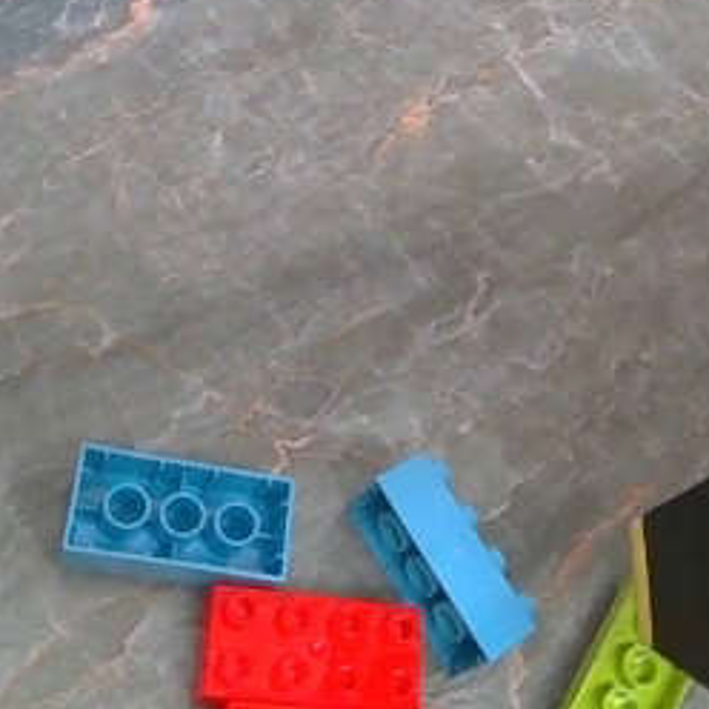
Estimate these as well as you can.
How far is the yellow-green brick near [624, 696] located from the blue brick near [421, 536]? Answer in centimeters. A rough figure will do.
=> 9cm
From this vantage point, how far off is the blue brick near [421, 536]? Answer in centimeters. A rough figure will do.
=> 34cm
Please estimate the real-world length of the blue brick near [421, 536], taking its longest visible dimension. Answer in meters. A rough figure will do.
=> 0.06m
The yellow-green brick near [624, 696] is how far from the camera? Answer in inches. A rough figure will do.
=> 14in
